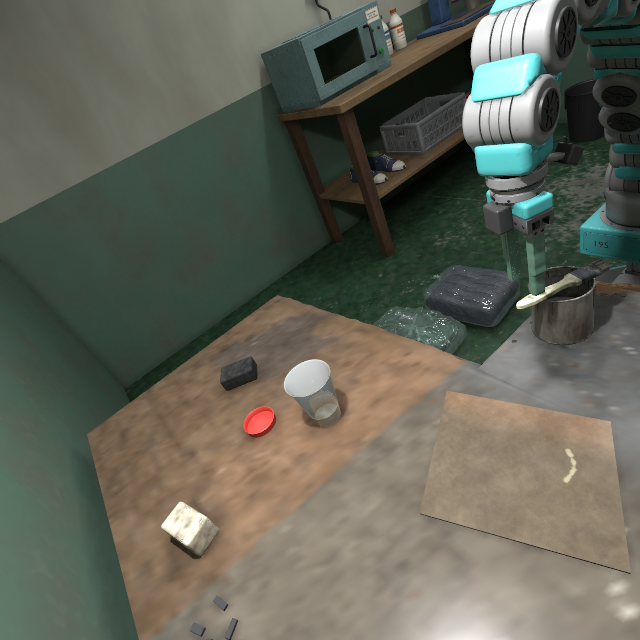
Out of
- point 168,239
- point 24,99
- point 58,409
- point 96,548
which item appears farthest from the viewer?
point 168,239

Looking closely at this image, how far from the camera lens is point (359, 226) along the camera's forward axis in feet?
8.476

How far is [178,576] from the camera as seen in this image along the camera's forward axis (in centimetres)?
59.0

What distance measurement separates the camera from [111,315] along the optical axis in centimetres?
196.5

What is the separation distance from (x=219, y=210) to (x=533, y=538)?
1982mm

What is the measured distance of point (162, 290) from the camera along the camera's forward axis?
6.779ft

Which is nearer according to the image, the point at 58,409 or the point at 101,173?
the point at 58,409

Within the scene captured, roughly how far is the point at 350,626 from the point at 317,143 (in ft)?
7.477

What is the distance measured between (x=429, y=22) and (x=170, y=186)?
188.6 cm

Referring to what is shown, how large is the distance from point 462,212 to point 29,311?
206.0cm

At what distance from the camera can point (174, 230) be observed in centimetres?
201.0

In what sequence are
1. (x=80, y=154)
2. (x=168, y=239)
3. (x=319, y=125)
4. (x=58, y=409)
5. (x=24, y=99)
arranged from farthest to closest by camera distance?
(x=319, y=125) → (x=168, y=239) → (x=80, y=154) → (x=24, y=99) → (x=58, y=409)

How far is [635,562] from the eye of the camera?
0.419m

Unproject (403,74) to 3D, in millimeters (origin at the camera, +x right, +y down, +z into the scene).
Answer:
(374, -1100, 1836)

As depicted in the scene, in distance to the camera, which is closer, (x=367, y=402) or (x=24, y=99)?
(x=367, y=402)

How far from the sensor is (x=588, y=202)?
6.215ft

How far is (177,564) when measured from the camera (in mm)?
605

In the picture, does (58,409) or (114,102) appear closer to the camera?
(58,409)

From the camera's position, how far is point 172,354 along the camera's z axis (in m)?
2.201

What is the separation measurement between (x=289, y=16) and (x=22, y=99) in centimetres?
126.3

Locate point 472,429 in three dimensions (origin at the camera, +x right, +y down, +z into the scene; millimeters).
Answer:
(222, 159, 596)

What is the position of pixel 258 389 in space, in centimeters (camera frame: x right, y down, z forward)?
(-12.7, 14.3, 84.3)

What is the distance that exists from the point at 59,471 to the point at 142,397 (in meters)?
0.231
